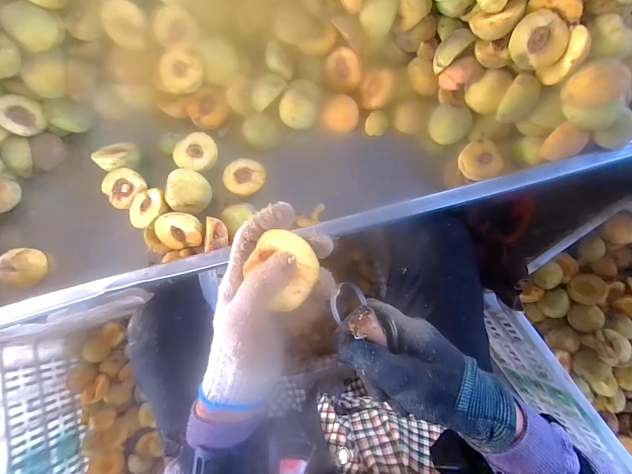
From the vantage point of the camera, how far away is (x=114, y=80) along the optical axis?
0.51 m

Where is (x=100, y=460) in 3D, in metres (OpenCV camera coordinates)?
(-0.498, 0.516, 0.706)

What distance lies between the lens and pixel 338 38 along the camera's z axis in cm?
45.3

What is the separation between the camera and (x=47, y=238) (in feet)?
1.58

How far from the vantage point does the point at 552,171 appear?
401 mm

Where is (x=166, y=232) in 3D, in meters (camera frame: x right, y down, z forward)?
(-0.213, -0.006, 0.431)

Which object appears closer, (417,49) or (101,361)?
(417,49)

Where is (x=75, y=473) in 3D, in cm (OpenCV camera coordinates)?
(-52.4, 51.6, 66.8)

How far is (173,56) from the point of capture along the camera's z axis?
0.44 metres

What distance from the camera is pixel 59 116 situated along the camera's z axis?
0.48 meters

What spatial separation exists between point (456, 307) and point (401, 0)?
0.41 metres

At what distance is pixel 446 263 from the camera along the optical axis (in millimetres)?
384

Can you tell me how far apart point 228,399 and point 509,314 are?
53.1 cm

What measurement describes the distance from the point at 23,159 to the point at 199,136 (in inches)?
10.73

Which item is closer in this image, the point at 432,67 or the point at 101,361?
the point at 432,67

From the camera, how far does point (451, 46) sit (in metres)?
0.40

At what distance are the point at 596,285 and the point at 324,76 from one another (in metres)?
0.62

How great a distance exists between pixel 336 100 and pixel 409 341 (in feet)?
1.24

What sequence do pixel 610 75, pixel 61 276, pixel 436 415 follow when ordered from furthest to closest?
pixel 61 276 → pixel 610 75 → pixel 436 415

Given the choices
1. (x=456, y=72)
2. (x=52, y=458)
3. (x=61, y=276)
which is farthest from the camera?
(x=52, y=458)

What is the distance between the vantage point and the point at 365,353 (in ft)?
0.69

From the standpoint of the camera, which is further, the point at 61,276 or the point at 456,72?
the point at 61,276

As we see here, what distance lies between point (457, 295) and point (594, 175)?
720 mm
